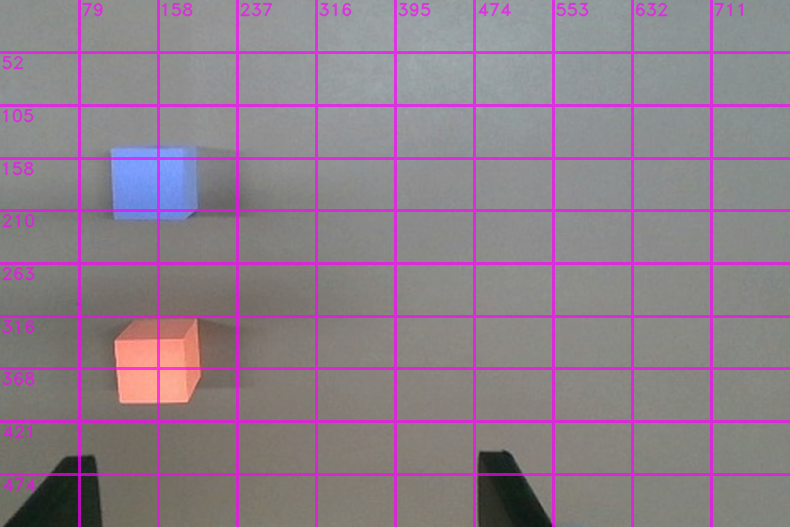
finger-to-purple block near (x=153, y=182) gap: 41.1 centimetres.
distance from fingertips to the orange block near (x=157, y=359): 43.1 centimetres.
